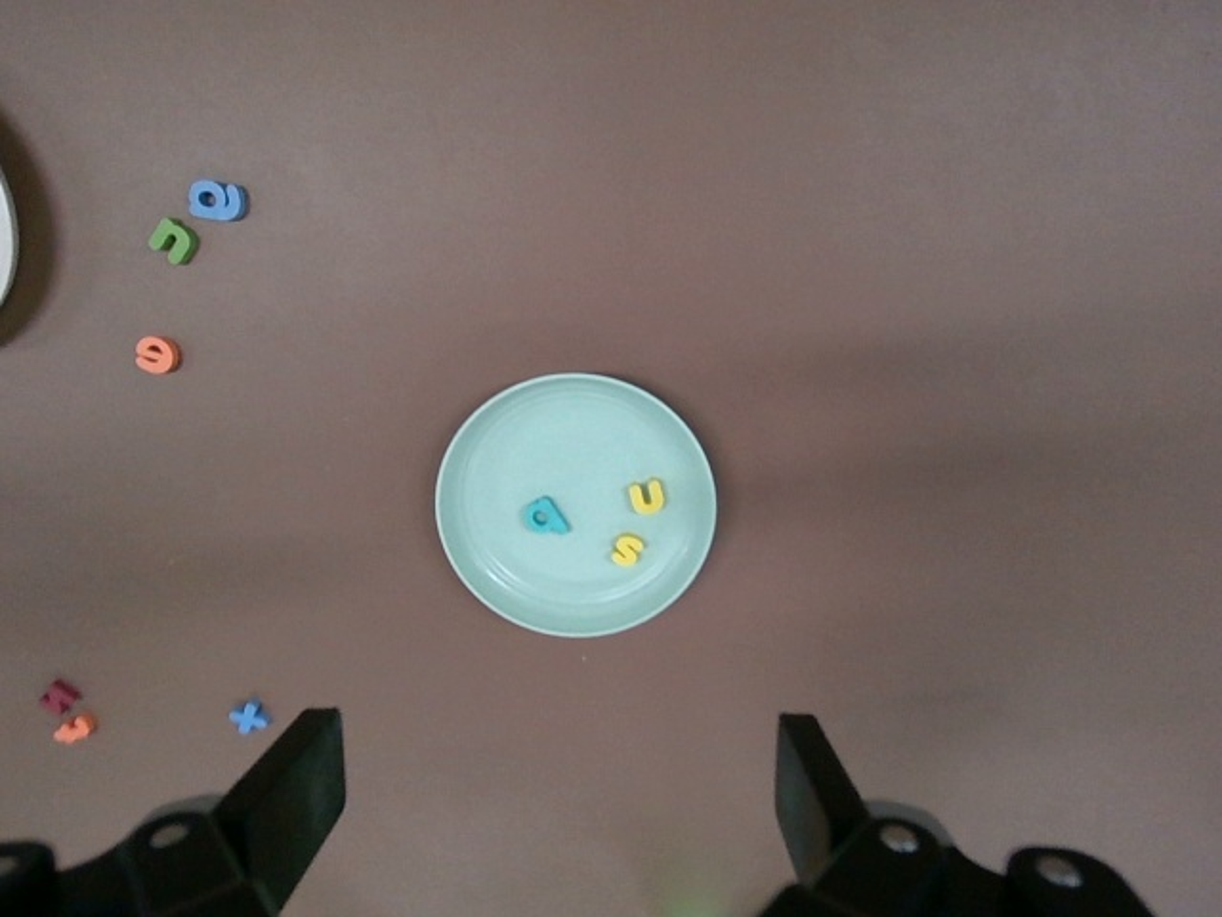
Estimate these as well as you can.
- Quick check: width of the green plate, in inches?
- 7.8 inches
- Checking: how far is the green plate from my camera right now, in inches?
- 22.1 inches
